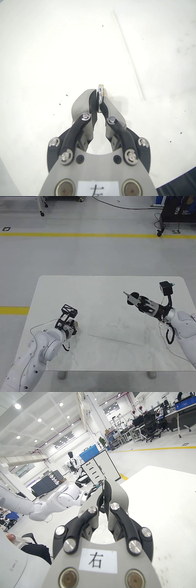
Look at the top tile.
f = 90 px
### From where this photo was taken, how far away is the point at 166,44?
about 16.4 centimeters

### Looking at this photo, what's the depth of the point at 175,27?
about 16.2 centimeters

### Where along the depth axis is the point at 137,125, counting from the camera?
about 17.1 centimeters

